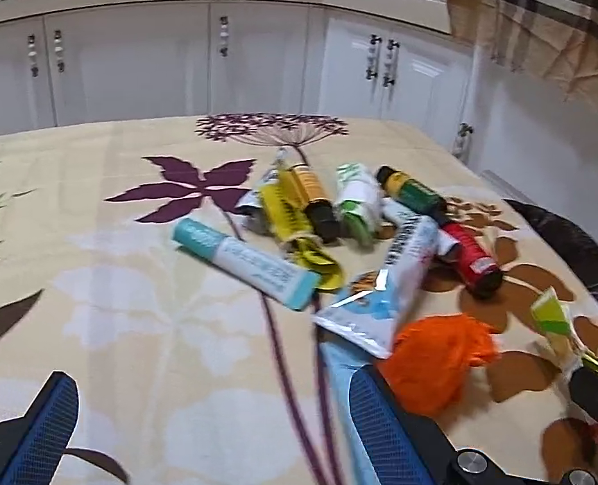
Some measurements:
Between the spot at pixel <159, 180> and the spot at pixel <112, 109>, the nearer to the camera turns out to be the spot at pixel <159, 180>.
Seen from the camera, the spot at pixel <340, 430> lies at a depth of 16.6cm.
The straight-line distance between the spot at pixel <112, 109> and the spot at pixel <418, 108> is 79.2cm.
